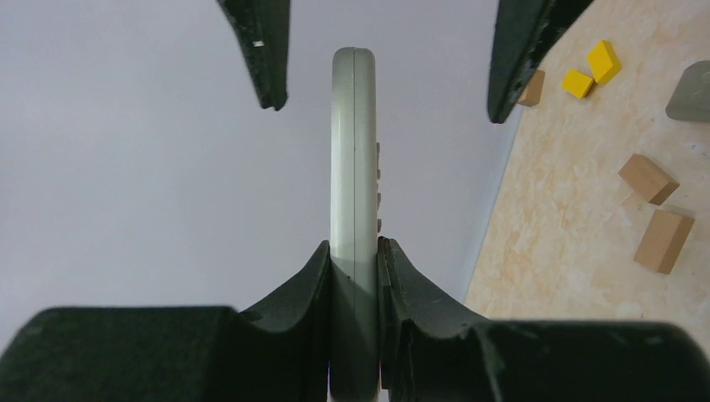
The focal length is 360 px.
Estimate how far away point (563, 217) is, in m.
0.440
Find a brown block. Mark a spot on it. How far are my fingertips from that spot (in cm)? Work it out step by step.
Where the fingertips would meet: at (360, 248), depth ≈ 14.9 cm
Brown block: at (669, 225), depth ≈ 29.8 cm
Forward = object depth - fingertip depth = 29.8 - 14.9 = 14.9 cm
Right of the fingertips ≈ 25.7 cm
Down from the fingertips ≈ 0.1 cm
Straight-line distance = √(forward² + right² + down²) = √(14.9² + 25.7² + 0.1²) = 29.7 cm
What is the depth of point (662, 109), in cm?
34.1
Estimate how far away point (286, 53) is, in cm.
13.2
